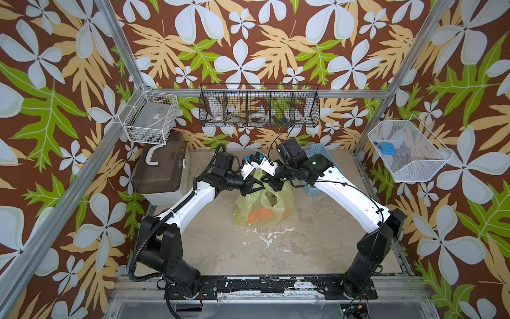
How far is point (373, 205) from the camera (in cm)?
47.2
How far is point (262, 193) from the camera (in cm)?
76.3
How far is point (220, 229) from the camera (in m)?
0.907
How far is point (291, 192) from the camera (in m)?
0.849
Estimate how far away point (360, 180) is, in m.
1.094
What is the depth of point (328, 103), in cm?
101.3
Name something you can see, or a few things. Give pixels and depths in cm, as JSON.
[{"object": "black wire basket", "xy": [248, 105], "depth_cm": 98.8}]
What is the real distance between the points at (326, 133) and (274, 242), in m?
0.703
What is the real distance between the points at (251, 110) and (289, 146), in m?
0.514
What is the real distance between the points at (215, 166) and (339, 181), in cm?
39.2
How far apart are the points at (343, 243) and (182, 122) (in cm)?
103.1
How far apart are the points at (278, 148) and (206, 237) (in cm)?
55.3
